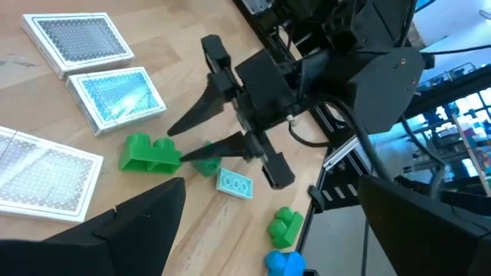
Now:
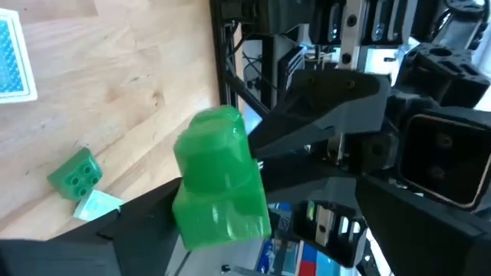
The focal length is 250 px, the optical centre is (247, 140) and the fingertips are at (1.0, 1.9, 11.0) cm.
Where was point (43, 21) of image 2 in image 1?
[157, 72]
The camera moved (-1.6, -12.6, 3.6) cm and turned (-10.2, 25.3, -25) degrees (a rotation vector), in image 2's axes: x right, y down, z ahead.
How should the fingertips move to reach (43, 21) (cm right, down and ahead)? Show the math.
Same point in image 1: (157, 72)
Lens distortion: small
Without the rotation = (157, 72) rotated by (10.2, -25.3, 25) degrees = (54, -84)
Shift in y = -84 - 21 = -105 px
Pixels from centre = -84 - 140 = -224 px
Depth = (focal length * move down - pixels from centre * move ahead) / shift = (250 * (-12.6) - (-224) * 3.6) / (-105) = (-3150 - (-806.4)) / (-105) = -2343.6 / (-105) = 22.3 cm
Right of the camera ≈ -18.5 cm
Down from the camera ≈ -10.8 cm
Offset = (right, down, depth) - fingertips = (-18.5, -10.8, 22.3) - (1.0, 1.9, 11.0) = (-19.5, -12.7, 11.3) cm
Between the fingers? no
